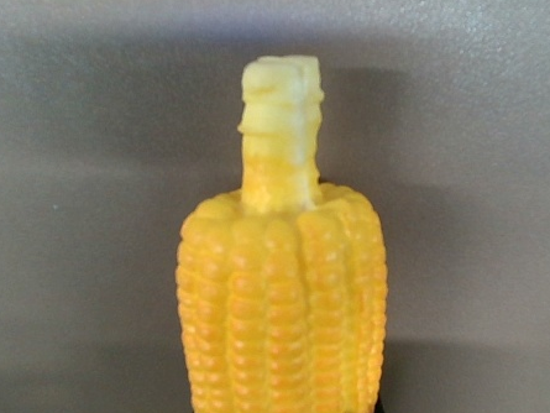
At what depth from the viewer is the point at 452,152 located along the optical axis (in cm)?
12.5

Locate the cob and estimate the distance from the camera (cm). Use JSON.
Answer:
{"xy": [282, 330], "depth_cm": 9.9}

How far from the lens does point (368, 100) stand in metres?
0.125

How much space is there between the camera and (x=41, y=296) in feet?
0.509

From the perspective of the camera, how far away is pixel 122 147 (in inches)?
5.41

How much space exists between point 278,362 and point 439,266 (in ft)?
0.198

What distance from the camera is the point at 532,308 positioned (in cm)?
13.5

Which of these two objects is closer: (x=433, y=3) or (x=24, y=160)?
(x=433, y=3)

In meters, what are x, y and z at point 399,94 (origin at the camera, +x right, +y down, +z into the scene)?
(0.032, -0.029, 0.123)

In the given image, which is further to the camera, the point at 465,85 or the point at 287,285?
the point at 465,85

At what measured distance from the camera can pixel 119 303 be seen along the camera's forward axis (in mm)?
152

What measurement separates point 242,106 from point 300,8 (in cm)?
2.9

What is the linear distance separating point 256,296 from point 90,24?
0.083 metres

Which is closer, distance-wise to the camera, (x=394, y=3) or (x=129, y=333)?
(x=394, y=3)

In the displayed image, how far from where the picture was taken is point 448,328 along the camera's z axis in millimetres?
140

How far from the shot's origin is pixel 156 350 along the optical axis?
0.156 metres

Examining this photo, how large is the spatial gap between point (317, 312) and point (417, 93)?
0.206 ft

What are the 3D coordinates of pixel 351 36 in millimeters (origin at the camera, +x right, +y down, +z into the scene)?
(19, -43, 121)
